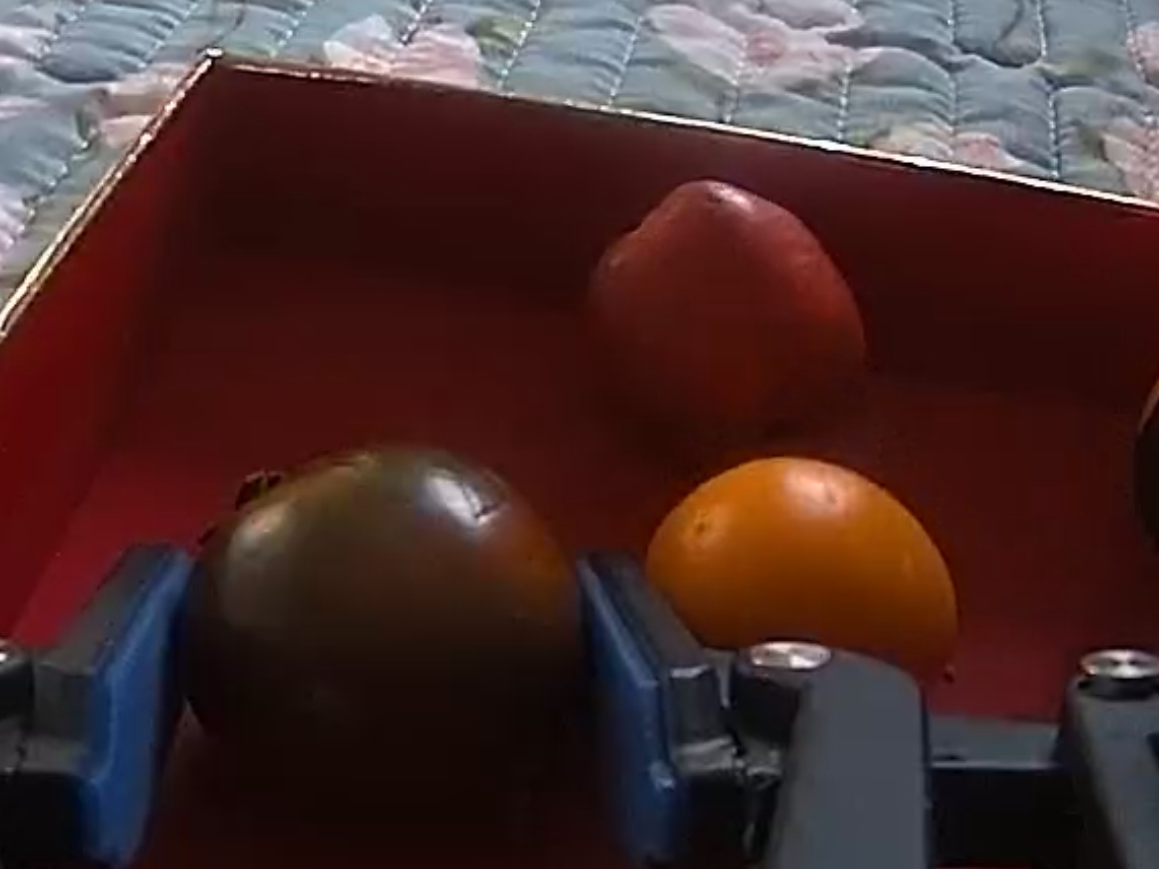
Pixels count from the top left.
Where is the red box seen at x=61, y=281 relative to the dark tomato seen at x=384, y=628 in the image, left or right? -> left
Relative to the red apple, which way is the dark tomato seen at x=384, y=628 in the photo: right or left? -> left
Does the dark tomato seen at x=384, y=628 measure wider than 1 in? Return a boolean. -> true
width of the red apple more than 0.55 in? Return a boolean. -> true
